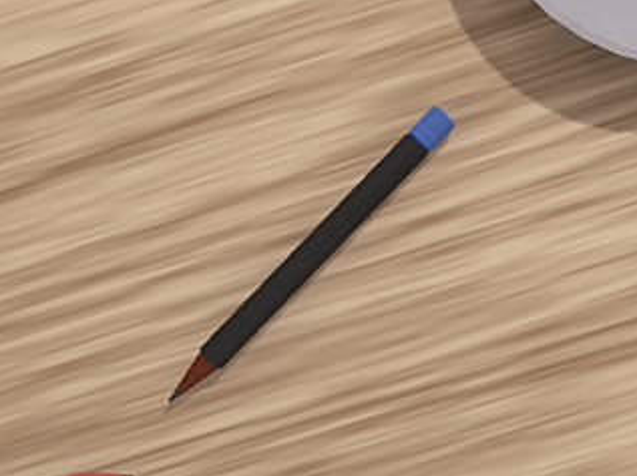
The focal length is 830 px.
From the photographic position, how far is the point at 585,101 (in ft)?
0.93

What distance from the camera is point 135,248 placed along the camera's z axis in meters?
0.31

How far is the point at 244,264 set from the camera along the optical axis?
0.999ft

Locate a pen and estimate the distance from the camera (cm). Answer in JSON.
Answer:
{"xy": [318, 246], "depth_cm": 28.9}

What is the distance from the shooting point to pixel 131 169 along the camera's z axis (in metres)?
0.31

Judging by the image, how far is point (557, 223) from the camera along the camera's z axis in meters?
0.29

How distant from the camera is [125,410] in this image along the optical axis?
0.31 meters
